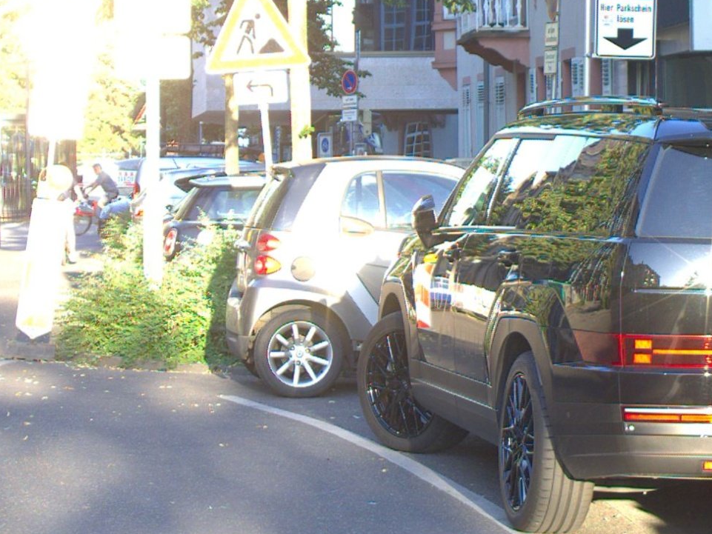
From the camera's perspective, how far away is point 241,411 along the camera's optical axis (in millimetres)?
15405

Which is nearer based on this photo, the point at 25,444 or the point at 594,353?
the point at 594,353

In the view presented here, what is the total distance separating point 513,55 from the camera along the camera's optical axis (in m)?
45.0

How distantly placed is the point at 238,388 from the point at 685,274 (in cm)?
817

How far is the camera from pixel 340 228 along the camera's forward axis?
16.3 m

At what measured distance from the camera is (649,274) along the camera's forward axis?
9.35 meters

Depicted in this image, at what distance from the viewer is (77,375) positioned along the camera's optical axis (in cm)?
1843

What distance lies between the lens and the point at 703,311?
30.7 feet

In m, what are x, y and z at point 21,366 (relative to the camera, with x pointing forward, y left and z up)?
(19.23, 2.54, -0.75)

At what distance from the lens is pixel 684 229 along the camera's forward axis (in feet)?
30.5

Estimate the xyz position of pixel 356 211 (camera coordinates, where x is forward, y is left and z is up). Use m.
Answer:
(16.36, 0.00, 0.35)

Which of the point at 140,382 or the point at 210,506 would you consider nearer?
the point at 210,506

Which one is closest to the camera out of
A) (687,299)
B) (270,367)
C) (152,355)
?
(687,299)

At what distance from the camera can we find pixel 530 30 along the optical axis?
42.8 m

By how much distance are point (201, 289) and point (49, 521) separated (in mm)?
9428

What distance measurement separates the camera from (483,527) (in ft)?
34.5

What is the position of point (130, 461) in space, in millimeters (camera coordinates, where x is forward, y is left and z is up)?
(12669, 1122, -966)

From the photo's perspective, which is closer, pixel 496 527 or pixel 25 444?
pixel 496 527

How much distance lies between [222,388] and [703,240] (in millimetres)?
8159

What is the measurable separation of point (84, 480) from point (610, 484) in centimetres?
322

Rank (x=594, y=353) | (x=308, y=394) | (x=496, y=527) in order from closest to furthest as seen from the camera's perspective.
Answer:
(x=594, y=353)
(x=496, y=527)
(x=308, y=394)

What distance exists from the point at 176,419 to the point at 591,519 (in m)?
5.13

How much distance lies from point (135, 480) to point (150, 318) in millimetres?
7803
